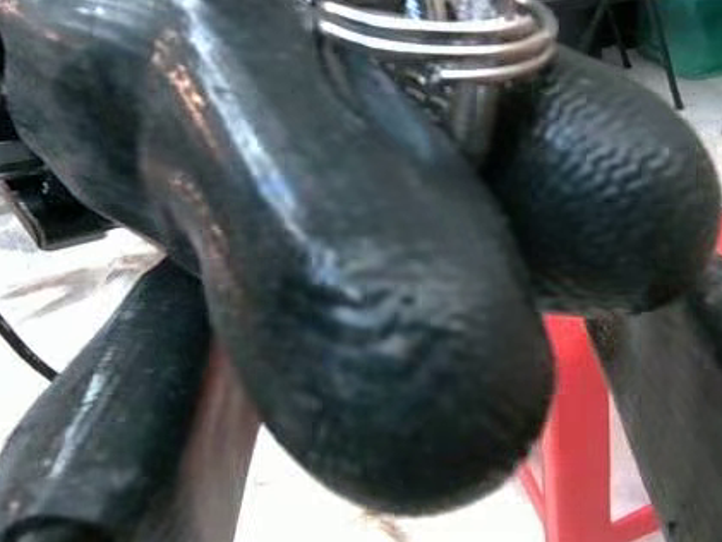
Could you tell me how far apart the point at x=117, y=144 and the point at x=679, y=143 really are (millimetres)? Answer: 51mm
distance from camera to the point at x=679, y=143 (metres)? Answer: 0.06m
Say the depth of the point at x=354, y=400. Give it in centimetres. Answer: 5cm
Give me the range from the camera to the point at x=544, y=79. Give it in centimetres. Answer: 6cm
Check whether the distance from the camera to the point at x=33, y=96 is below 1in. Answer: no
